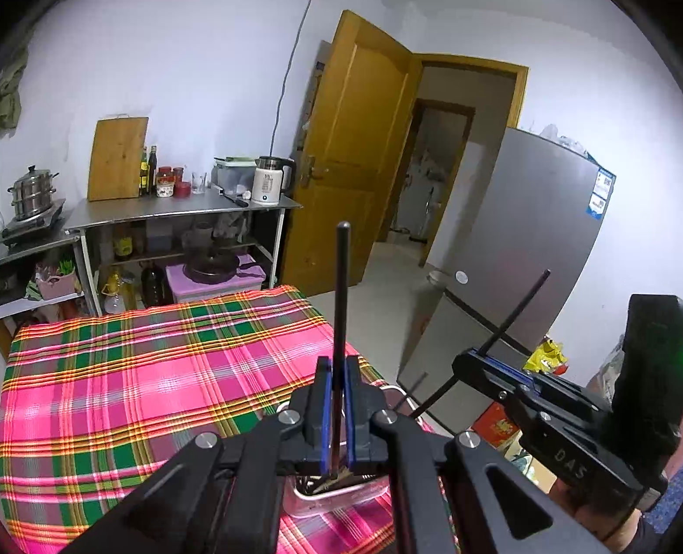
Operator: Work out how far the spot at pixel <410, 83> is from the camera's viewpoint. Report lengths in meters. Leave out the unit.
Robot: 1.496
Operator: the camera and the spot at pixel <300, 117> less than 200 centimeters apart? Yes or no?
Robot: yes
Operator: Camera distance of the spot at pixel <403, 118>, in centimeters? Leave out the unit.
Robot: 164.9
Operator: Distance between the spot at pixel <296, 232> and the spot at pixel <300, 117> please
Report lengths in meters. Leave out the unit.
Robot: 0.798
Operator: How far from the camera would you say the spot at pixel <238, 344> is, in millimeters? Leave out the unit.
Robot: 470
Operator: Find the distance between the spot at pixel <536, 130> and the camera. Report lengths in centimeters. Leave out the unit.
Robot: 84.5
